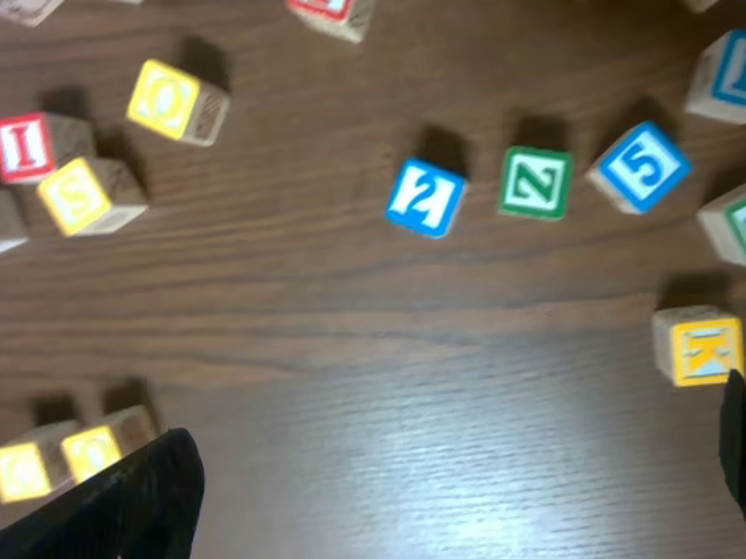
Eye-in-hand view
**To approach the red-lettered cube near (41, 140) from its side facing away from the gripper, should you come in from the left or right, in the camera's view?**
left

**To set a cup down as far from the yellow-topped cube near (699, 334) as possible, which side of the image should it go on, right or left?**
left

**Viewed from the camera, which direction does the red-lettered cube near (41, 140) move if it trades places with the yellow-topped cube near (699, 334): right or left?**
right

